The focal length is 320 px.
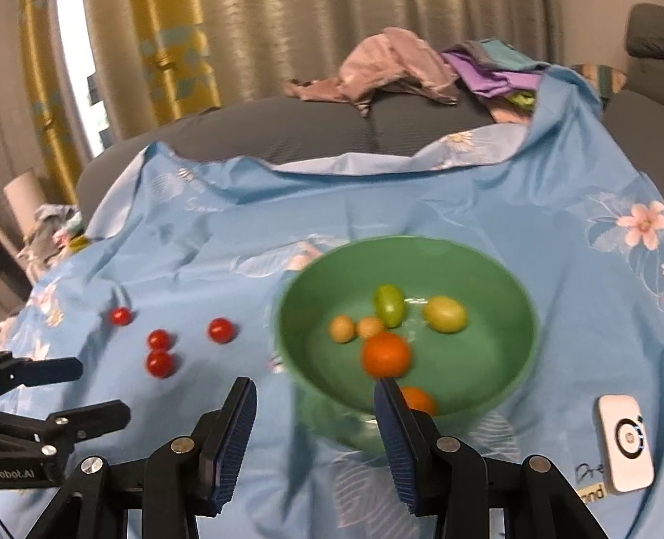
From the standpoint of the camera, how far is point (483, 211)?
49.9 cm

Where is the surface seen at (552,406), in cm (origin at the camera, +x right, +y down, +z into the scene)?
(19.6, 11.4, 21.3)

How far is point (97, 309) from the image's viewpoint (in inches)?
13.90

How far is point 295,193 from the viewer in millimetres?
644

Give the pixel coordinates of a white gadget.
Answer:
(624, 448)

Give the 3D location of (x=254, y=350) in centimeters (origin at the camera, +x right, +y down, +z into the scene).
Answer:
(-8.0, 8.3, 31.4)

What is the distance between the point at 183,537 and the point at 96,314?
1.389ft

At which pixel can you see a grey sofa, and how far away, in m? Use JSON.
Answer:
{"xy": [319, 128], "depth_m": 0.625}

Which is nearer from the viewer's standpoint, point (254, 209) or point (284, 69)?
point (254, 209)

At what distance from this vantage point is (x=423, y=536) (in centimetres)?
14.7

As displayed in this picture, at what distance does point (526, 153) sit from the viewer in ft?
1.71

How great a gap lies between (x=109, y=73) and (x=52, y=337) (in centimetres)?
94.5

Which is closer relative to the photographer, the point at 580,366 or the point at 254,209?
the point at 580,366

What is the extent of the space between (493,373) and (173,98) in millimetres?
1154

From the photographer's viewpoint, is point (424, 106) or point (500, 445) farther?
point (424, 106)

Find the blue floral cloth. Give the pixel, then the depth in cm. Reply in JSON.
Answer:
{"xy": [500, 216], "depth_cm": 49.2}

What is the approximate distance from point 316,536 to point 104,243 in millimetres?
705

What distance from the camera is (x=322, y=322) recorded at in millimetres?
307

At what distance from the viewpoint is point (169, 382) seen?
0.29 meters

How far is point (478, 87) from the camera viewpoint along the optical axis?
526 mm
